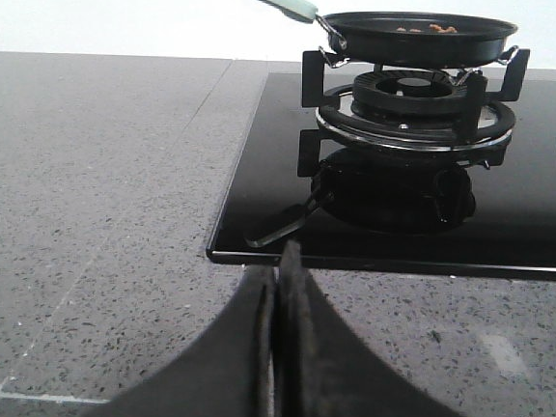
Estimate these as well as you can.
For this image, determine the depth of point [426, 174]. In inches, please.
Approx. 13.2in
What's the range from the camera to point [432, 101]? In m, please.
Approx. 0.383m
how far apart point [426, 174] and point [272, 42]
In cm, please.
Approx. 42.5cm
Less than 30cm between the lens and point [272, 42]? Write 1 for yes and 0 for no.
0
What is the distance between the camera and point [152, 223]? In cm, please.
Approx. 28.2cm
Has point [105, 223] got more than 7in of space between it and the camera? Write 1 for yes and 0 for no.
1
